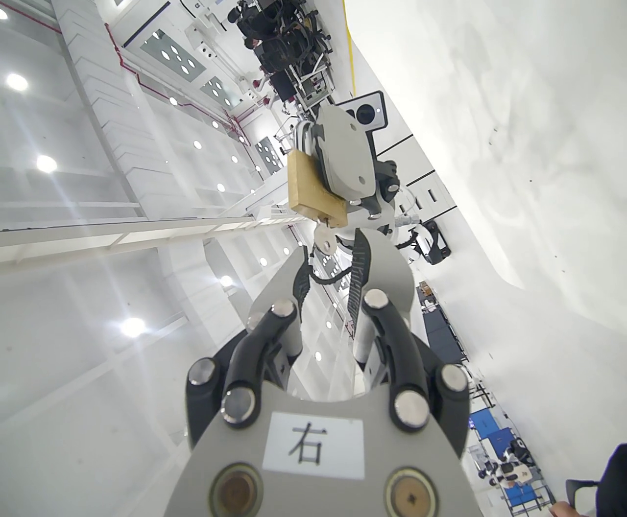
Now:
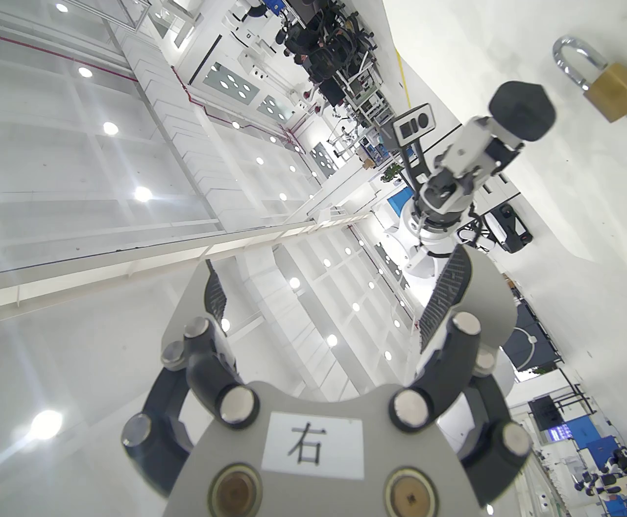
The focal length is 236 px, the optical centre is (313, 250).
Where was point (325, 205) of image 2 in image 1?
[266, 202]
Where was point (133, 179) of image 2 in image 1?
[36, 145]
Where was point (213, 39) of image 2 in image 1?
[160, 4]
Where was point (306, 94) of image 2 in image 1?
[256, 83]
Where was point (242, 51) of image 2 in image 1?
[191, 24]
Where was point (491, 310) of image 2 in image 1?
moved
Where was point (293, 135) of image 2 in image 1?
[239, 124]
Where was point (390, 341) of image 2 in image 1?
[321, 342]
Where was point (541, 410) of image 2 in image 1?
hidden
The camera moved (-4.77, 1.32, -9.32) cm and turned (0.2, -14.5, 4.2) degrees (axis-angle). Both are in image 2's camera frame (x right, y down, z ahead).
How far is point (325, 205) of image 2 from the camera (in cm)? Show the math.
Same point in image 1: (266, 202)
Lens distortion: small
Without the rotation = (266, 202) rotated by (-0.2, 14.5, -4.2) degrees = (323, 205)
Disparity in x = 323 - 325 = -2 px, too small to triangulate
Depth by eye ~ 532.4 cm
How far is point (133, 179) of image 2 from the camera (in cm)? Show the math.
Same point in image 1: (36, 145)
Lens distortion: too large to triangulate
Depth by eye ~ 328.1 cm
